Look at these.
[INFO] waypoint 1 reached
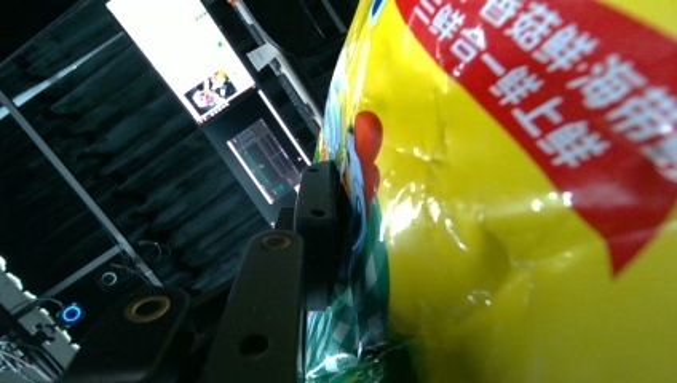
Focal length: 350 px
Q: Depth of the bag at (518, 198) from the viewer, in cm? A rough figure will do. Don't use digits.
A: five centimetres
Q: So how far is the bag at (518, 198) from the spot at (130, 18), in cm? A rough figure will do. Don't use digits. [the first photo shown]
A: one hundred ninety-nine centimetres
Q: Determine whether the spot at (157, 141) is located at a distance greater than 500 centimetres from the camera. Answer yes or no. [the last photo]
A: no
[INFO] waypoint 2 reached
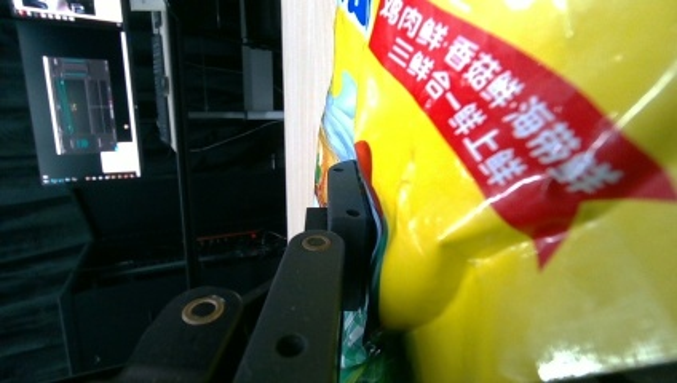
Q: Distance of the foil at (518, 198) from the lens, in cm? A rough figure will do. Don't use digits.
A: five centimetres
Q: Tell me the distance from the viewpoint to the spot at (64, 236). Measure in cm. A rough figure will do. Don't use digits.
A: one hundred eighty-seven centimetres
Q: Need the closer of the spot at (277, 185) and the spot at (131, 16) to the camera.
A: the spot at (131, 16)
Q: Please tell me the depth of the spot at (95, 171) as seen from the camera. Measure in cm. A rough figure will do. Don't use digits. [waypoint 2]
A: one hundred forty-six centimetres
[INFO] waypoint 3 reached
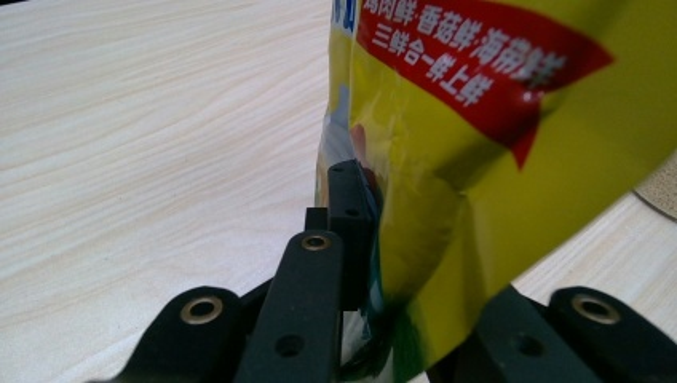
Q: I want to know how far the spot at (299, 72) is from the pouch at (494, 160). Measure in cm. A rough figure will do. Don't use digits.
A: twenty-five centimetres
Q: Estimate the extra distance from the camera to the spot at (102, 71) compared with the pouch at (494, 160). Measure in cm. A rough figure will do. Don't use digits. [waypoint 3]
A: twenty-two centimetres
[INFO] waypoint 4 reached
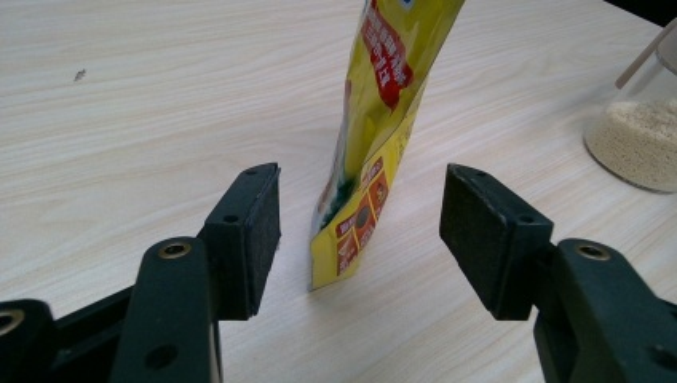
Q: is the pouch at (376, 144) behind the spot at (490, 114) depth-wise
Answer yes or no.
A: no
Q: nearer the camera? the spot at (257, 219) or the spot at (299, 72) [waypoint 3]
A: the spot at (257, 219)
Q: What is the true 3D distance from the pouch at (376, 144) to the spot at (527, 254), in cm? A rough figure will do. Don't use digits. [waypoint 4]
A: five centimetres
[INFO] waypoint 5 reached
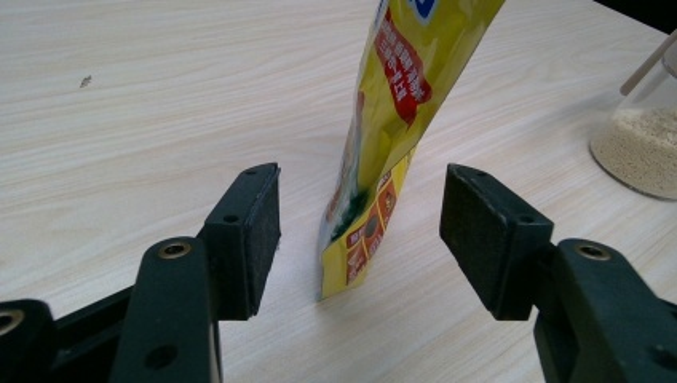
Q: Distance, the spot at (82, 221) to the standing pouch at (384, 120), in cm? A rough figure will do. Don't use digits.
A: eighteen centimetres
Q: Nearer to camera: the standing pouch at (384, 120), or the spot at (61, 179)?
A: the standing pouch at (384, 120)
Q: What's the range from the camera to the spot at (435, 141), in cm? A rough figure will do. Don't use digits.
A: twenty-six centimetres
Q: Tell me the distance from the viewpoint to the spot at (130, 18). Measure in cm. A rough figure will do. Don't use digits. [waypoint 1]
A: one hundred fifty-nine centimetres
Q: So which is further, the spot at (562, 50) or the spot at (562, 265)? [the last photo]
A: the spot at (562, 50)
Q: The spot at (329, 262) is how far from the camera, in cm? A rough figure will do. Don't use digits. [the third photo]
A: seven centimetres
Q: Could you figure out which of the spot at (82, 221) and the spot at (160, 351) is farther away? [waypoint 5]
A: the spot at (82, 221)
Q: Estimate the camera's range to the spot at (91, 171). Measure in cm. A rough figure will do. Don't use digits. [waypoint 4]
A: twenty centimetres
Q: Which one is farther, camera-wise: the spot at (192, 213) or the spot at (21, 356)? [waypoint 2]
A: the spot at (21, 356)
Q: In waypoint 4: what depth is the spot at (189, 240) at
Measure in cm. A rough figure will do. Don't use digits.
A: eight centimetres
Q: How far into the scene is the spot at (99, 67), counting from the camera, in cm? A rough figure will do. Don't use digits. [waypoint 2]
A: one hundred forty-two centimetres
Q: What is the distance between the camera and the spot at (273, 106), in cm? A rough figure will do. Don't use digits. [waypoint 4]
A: twenty-six centimetres
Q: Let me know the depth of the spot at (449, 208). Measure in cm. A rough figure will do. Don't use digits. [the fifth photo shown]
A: eleven centimetres
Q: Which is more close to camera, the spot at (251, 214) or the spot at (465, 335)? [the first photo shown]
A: the spot at (465, 335)
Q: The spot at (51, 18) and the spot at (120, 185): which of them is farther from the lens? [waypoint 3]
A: the spot at (51, 18)
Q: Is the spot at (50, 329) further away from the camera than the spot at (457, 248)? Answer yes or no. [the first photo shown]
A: yes
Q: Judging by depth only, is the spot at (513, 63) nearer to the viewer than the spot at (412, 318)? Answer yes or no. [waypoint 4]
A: no
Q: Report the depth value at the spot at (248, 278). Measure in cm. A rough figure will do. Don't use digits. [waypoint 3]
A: seventeen centimetres
